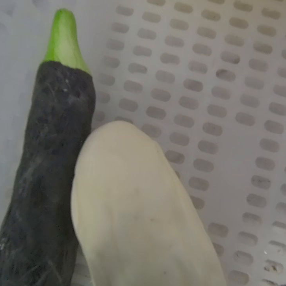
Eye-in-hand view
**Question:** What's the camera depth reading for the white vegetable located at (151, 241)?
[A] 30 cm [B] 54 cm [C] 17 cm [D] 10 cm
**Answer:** [D]

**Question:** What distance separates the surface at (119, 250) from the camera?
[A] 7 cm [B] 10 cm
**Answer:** [B]

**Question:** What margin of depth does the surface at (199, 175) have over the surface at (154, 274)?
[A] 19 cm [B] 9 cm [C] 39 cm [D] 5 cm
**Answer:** [D]

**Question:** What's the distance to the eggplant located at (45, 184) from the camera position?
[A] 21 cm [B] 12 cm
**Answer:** [B]

